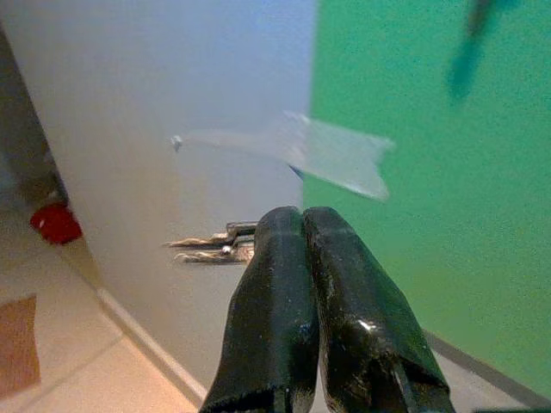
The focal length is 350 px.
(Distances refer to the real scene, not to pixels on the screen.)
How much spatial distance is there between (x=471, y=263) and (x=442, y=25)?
13.7 centimetres

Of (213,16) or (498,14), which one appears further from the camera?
(213,16)

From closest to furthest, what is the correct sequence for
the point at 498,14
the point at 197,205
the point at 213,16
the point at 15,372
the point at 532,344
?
1. the point at 498,14
2. the point at 532,344
3. the point at 213,16
4. the point at 197,205
5. the point at 15,372

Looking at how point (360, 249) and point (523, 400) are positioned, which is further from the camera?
point (523, 400)

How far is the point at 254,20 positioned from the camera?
0.27 meters

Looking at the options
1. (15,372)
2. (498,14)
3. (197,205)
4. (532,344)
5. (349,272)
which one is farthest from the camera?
(15,372)

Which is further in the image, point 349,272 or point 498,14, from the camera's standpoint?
point 498,14

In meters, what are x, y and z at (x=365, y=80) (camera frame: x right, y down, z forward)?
(0.057, -0.077, 0.220)

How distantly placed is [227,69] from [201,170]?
4.81 inches

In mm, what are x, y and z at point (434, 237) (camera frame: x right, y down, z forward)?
(102, 22, 224)

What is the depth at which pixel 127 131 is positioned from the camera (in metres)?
0.47

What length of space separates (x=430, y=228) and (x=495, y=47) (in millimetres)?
108

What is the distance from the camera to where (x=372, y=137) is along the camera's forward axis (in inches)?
9.08

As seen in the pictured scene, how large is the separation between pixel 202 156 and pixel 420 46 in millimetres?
246

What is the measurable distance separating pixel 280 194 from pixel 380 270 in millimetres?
245

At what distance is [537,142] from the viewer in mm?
169

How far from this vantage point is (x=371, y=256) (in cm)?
7.2

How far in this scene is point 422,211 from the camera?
0.22 meters

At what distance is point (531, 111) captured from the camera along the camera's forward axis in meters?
0.17

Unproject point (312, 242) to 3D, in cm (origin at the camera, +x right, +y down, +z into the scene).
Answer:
(0.8, 0.9, 7.9)

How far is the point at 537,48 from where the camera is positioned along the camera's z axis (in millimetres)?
157

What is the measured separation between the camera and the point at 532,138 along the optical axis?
0.17 metres

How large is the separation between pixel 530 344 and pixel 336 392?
20.3 centimetres
